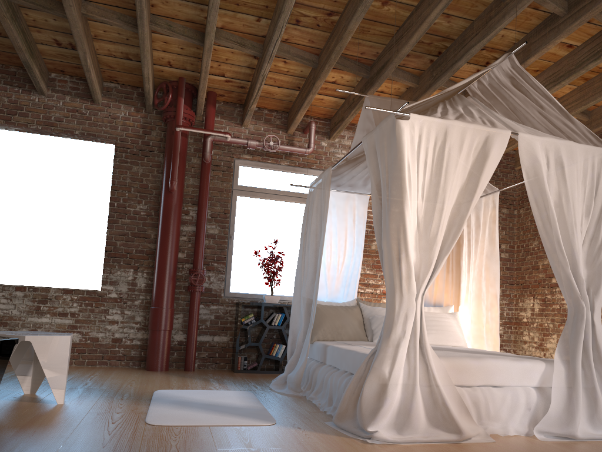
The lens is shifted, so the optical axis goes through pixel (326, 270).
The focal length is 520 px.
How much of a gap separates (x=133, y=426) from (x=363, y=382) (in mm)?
1458

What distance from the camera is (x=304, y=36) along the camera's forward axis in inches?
201

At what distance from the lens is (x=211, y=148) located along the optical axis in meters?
6.17

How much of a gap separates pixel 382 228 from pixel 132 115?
13.8 ft

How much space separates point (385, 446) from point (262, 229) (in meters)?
4.22

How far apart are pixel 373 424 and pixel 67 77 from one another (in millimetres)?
5493

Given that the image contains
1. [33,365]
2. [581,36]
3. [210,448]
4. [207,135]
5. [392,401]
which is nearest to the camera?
[210,448]

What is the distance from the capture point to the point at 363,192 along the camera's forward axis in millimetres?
5683

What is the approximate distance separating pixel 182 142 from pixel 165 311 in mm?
1993

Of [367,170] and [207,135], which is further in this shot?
[207,135]

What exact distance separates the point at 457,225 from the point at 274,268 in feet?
11.1

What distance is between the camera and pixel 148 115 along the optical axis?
20.8 feet

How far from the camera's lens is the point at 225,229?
21.4 ft

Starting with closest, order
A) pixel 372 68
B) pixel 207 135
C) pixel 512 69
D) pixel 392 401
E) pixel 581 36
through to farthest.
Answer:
1. pixel 392 401
2. pixel 512 69
3. pixel 581 36
4. pixel 372 68
5. pixel 207 135

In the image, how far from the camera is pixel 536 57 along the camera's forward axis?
190 inches

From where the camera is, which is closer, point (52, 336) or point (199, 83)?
point (52, 336)

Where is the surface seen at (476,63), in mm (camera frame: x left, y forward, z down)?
(-1573, 5483, -2187)

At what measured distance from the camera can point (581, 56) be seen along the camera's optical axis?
16.6 ft

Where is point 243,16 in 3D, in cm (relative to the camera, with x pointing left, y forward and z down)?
(79, 484, -237)

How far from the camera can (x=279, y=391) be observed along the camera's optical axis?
479cm

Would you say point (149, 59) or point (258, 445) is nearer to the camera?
point (258, 445)

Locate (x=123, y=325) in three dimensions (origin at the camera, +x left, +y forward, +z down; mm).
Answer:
(2388, 6105, 638)

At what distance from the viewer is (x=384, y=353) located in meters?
3.28
